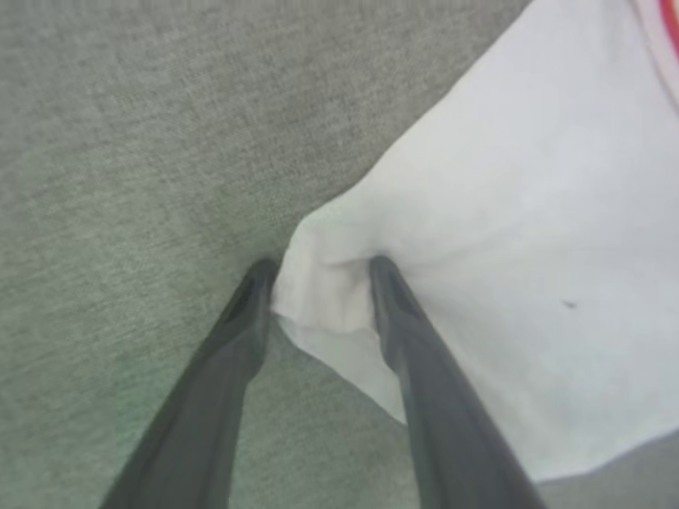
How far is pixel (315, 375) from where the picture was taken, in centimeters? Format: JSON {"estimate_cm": 10.0}
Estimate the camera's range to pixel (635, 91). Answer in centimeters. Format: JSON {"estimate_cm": 9.2}
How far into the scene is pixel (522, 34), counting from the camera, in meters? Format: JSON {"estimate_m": 0.084}
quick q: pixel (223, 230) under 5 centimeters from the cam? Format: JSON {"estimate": false}
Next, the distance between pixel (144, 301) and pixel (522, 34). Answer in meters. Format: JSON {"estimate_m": 0.117}
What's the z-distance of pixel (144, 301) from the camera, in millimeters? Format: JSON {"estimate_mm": 87}
